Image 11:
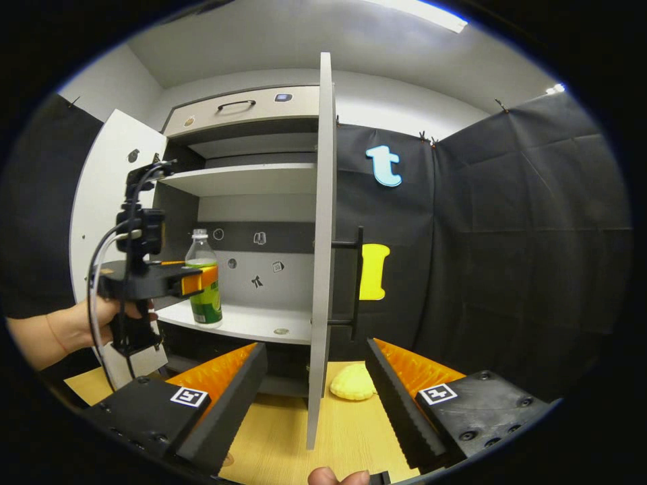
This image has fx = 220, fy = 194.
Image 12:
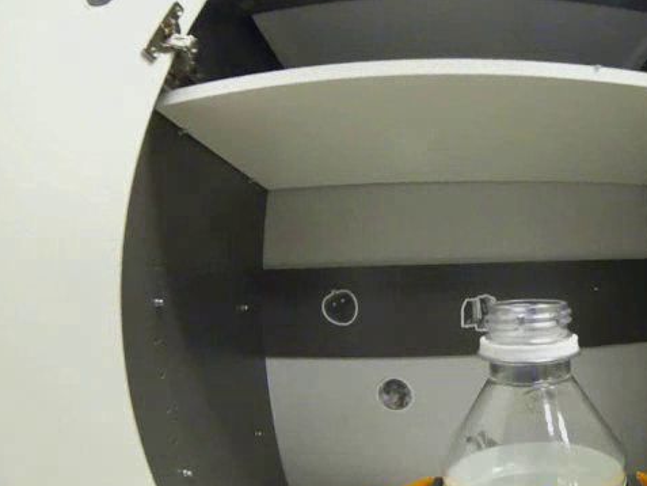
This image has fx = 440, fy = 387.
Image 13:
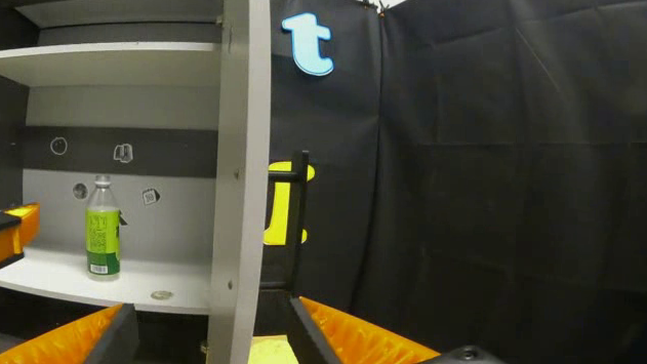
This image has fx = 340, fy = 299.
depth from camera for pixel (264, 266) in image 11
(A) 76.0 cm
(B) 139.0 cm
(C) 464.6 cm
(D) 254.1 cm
A

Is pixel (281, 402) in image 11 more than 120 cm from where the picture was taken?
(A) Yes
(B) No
B

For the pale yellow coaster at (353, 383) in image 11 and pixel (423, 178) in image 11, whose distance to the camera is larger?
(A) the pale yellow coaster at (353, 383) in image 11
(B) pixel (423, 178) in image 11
B

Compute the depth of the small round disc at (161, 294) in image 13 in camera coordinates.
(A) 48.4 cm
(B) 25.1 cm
A

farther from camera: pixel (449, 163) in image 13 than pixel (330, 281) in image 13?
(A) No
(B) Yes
A

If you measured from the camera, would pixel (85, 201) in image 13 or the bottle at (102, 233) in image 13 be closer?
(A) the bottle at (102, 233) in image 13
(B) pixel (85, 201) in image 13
A

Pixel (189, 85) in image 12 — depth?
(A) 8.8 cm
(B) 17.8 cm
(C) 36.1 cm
C

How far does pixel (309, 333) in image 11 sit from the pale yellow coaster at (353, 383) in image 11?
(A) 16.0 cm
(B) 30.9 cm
B

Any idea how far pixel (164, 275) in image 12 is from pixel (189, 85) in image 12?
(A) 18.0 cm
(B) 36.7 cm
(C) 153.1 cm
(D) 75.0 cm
A

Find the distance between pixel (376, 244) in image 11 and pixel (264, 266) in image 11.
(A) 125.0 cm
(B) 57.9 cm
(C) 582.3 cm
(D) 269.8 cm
B

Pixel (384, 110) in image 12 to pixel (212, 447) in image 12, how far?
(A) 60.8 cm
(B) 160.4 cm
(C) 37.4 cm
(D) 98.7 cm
C

